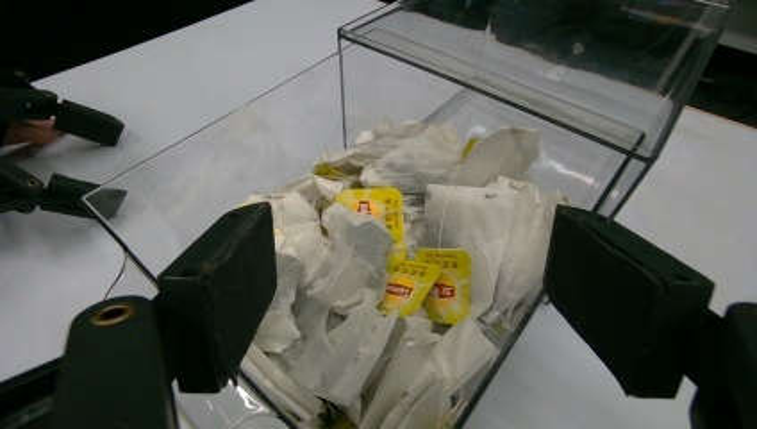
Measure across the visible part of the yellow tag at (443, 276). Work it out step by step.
True span ≈ 3.2 cm
Edges: (443, 249), (443, 322)
Apparent span = 322 - 249 = 73 px
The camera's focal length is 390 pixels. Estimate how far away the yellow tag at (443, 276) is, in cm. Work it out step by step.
Distance from the camera = focal length * true span / apparent span = 390 * 3.2 / 73 = 17.1 cm
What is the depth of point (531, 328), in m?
0.211
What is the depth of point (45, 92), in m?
0.268
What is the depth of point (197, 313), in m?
0.063
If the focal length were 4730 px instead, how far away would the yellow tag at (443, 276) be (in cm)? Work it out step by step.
Distance from the camera = focal length * true span / apparent span = 4730 * 3.2 / 73 = 207.3 cm
